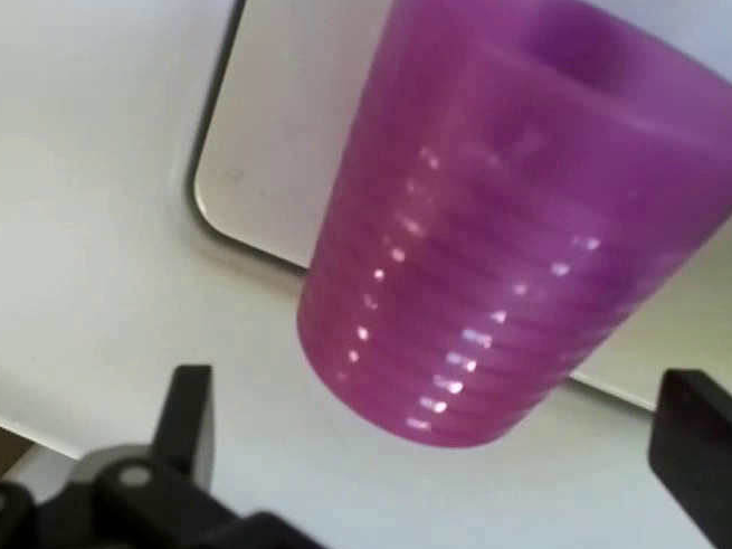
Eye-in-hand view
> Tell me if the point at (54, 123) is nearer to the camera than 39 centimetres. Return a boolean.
True
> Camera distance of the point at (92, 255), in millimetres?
227 millimetres.
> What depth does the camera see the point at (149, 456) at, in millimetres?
117 millimetres.
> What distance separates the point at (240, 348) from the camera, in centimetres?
23.0 centimetres.
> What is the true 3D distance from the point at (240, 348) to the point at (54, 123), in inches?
3.2 inches.
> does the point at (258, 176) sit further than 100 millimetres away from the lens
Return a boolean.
True
